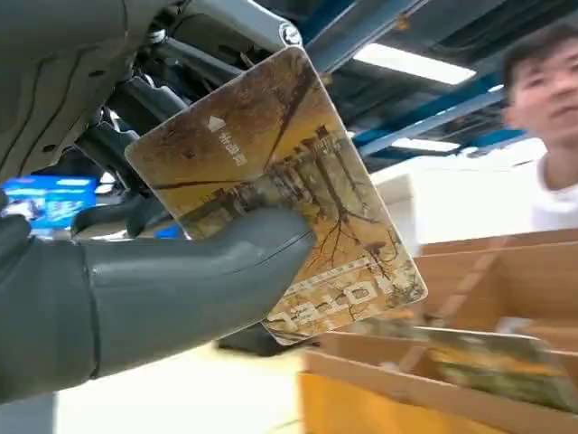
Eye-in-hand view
Say the depth of point <396, 358>.
=> 25.5 cm
How much distance separates the camera from point <384, 350>?
=> 26.4 cm
What's the range from the camera to point <320, 400>?
=> 29.0 cm
Is point <361, 376> set back farther from the camera than point <450, 169>?
=> No
